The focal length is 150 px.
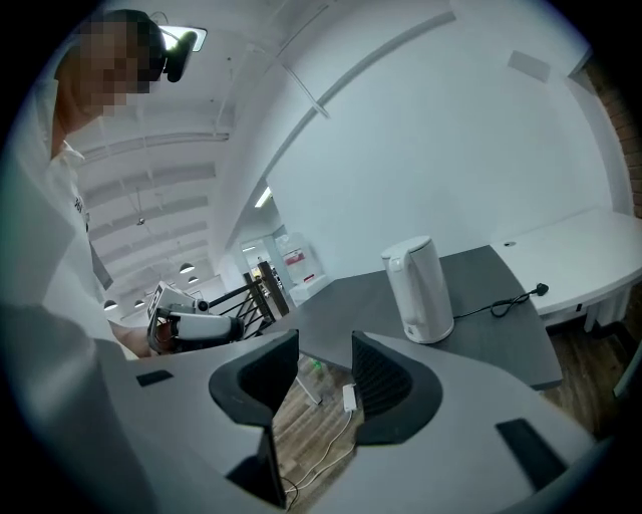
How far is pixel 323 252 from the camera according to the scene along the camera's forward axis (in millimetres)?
1384

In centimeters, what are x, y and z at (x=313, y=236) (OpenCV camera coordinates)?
(-8.9, -18.2, 139.9)

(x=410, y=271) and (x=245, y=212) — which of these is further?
(x=245, y=212)

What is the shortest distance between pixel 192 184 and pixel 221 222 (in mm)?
1110

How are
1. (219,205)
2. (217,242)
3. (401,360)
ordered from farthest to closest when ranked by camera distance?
(217,242) → (219,205) → (401,360)

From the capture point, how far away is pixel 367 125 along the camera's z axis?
2.554 feet

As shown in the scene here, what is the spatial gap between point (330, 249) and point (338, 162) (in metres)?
0.71

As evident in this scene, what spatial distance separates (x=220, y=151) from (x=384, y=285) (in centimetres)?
338.5

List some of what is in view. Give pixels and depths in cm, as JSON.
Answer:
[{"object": "kettle", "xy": [420, 290], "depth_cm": 29.8}]

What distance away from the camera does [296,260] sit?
1.24 meters

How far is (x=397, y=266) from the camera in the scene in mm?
269

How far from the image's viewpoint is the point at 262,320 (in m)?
3.31

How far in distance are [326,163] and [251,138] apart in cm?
126.1

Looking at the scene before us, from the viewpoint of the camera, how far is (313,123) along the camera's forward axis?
100.5 cm

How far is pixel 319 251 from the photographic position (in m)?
1.41

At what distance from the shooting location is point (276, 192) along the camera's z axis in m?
1.55

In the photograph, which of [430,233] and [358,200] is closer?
[430,233]

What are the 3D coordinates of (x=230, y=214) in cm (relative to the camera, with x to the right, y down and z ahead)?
(-176.1, -78.9, 255.3)
